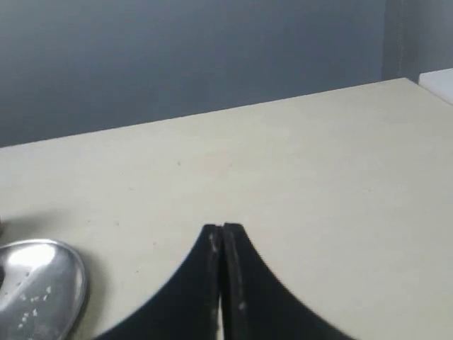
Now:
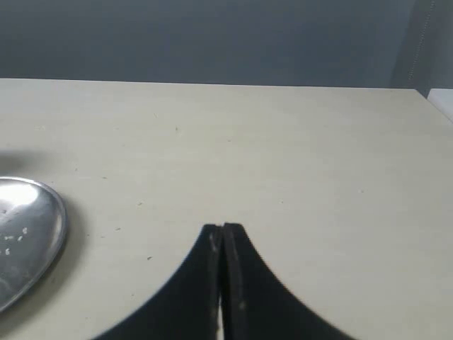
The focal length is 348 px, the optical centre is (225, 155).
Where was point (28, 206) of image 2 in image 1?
[49, 265]
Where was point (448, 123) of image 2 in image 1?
[442, 105]
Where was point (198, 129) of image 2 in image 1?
[199, 159]
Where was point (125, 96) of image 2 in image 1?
[125, 140]
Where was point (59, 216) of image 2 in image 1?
[78, 270]
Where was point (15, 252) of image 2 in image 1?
[42, 312]
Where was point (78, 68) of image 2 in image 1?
[78, 121]
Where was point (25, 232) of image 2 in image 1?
[49, 291]
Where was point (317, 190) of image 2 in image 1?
[323, 197]
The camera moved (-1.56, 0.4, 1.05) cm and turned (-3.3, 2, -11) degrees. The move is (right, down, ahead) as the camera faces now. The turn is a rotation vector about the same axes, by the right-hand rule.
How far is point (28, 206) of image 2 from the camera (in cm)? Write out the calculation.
Same point in image 1: (49, 265)
Lens distortion: small
Corrected for the turn = (49, 265) rotated by (3.3, -2, 11) degrees = (20, 209)
Disparity in x = 20 − 28 = -8 px, too small to triangulate
Depth ≈ 36.2 cm
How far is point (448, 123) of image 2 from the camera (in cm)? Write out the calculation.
Same point in image 1: (442, 105)
Lens distortion: small
Corrected for the turn = (442, 105) rotated by (3.3, -2, 11) degrees = (434, 127)
Disparity in x = 434 − 448 = -14 px
Pixels from centre = 434 − 225 = 209 px
Depth = (focal length × move right − pixels from centre × move ahead) / disparity = (348 × (-1.56) − 209 × 1.05) / (-14) = (-542.88 − 219.45) / (-14) = -762.33 / (-14) = 54.5 cm
